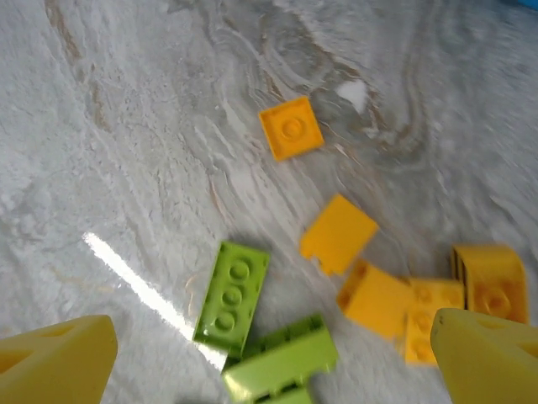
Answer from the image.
Picture this frame reflected across its vertical center line. On which side of the smooth orange tile at (338,233), right or left, does the studded green brick at (231,296) land?
right
To grab the studded green brick at (231,296) from the side while staying clear of the smooth orange tile at (338,233), approach from its right or left side, camera's view?
left
